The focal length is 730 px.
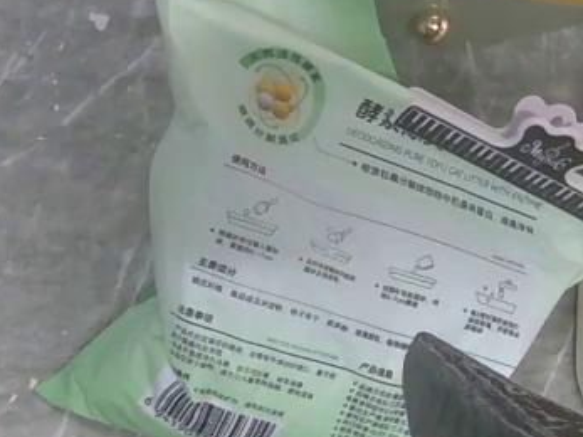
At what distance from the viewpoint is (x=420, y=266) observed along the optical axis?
36.8cm

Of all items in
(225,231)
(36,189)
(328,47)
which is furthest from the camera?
(36,189)

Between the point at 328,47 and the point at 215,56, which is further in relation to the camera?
the point at 328,47

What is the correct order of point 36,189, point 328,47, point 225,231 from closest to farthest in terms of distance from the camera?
point 225,231 < point 328,47 < point 36,189

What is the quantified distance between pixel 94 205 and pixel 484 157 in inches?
8.68

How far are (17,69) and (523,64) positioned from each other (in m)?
0.353

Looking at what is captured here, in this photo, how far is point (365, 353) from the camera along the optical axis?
0.357m

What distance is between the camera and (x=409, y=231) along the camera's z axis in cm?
37.0

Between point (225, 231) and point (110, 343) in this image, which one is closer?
point (225, 231)

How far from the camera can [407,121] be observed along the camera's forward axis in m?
0.369

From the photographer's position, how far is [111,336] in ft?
1.251

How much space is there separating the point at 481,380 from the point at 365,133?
0.270 meters

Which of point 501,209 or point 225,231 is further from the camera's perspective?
point 501,209

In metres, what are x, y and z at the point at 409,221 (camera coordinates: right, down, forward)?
(0.057, 0.002, 0.372)

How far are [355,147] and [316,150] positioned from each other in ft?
0.070

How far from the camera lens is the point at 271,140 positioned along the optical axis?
35.0cm

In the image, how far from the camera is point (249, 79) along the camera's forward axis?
349 millimetres

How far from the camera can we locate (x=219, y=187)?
1.096 feet

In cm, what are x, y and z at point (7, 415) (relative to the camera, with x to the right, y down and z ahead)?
(-16.1, 11.1, 39.1)

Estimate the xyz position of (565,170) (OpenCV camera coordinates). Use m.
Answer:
(0.136, -0.024, 0.382)

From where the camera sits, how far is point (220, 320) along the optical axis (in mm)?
340

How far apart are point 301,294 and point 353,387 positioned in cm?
5.5

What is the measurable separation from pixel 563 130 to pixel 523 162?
25mm
